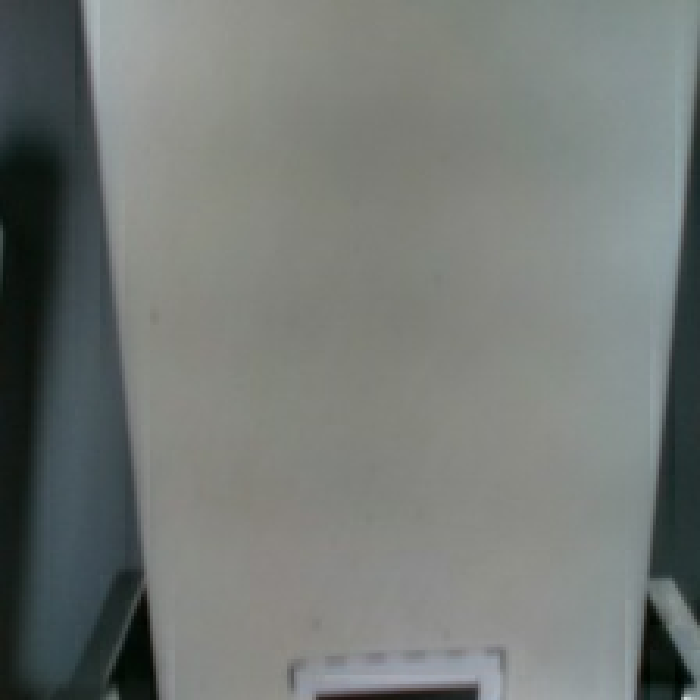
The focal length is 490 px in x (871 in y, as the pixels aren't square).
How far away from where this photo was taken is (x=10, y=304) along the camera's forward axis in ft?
0.605

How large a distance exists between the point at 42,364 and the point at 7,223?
0.031 m

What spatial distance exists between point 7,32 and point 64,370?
0.070 m

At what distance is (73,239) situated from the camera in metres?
0.181

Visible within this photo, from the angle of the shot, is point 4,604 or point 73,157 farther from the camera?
point 4,604

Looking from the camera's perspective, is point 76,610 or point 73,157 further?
point 76,610

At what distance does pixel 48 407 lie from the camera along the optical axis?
0.634ft

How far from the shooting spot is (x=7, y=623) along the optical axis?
0.692 feet

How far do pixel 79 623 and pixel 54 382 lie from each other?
0.207ft

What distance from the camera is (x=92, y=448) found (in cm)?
19.8

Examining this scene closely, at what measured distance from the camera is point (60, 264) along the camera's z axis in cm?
18.3

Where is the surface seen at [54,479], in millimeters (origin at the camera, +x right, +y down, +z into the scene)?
(-121, 31, 199)

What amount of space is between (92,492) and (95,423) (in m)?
0.018

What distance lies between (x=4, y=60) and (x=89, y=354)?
6.4 centimetres

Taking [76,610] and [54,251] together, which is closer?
[54,251]

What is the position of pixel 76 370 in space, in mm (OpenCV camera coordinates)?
(-107, 6, 191)

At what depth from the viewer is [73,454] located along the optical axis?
19.8cm

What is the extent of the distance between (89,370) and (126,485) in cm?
3.0

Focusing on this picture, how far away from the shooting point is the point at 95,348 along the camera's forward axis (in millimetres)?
190

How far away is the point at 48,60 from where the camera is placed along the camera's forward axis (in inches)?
6.68

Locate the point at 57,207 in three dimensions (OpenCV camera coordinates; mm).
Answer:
(-107, -28, 179)
